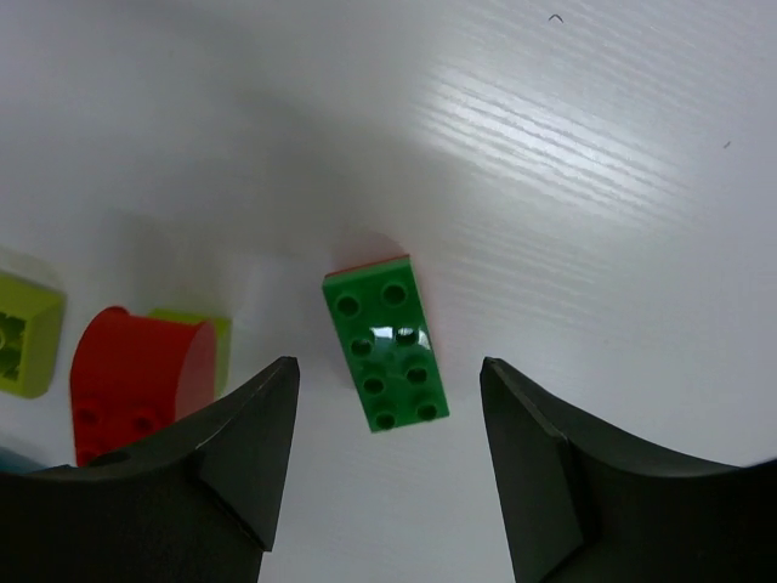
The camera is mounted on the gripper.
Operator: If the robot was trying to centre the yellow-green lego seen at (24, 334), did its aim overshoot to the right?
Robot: yes
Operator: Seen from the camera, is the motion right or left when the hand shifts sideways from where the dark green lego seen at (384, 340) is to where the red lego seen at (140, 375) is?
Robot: left
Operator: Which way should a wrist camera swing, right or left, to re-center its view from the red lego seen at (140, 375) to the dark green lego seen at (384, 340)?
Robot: right
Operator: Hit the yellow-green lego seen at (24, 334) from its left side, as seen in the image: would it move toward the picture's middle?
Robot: yes
